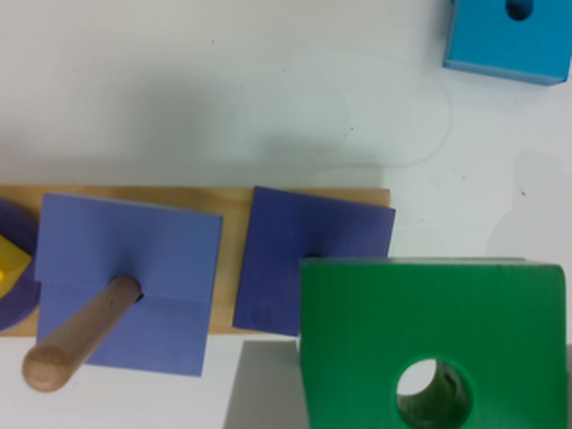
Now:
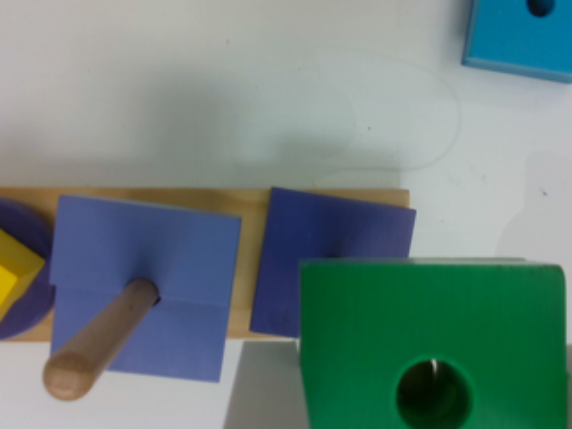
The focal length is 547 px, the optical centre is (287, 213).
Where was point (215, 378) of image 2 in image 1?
[197, 372]
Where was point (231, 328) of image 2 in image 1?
[214, 323]
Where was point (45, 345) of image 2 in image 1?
[31, 340]
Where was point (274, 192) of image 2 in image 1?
[257, 191]
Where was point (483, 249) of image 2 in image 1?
[463, 247]
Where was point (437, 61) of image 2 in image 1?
[419, 63]
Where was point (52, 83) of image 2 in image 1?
[40, 82]
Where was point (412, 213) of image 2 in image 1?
[392, 212]
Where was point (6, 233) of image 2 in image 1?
out of view
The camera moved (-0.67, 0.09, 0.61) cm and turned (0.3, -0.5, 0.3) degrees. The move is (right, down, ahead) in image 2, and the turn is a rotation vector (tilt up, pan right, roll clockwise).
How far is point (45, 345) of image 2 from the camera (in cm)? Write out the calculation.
Match in image 1: (31, 340)
Lens distortion: small
Corrected for the turn = (31, 340) rotated by (-0.3, 0.5, -0.3) degrees = (37, 344)
Disparity in x = 37 - 45 = -8 px, too small to triangulate
Depth by eye ≈ 31.2 cm
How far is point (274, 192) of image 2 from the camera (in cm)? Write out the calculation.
Match in image 1: (257, 191)
Lens distortion: small
Corrected for the turn = (257, 191) rotated by (-0.3, 0.5, -0.3) degrees = (262, 194)
Disparity in x = 262 - 274 = -12 px
Pixels from centre = 262 - 287 = -25 px
Depth = (focal length × move right - pixels from centre × move ahead) / disparity = (547 × (-0.67) - (-25) × 0.61) / (-12) = (-366.49 - (-15.25)) / (-12) = -351.24 / (-12) = 29.3 cm
